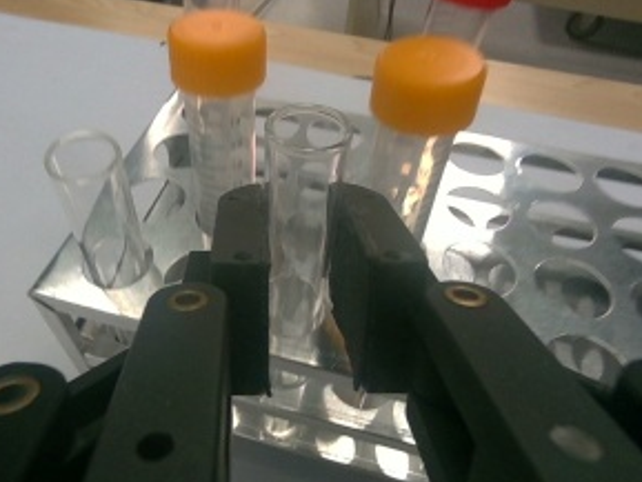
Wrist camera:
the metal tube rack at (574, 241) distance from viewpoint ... 14 cm
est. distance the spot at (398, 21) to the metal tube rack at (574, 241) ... 196 cm
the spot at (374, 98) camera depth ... 10 cm
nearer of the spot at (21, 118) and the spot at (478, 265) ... The spot at (478, 265)
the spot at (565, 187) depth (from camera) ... 16 cm
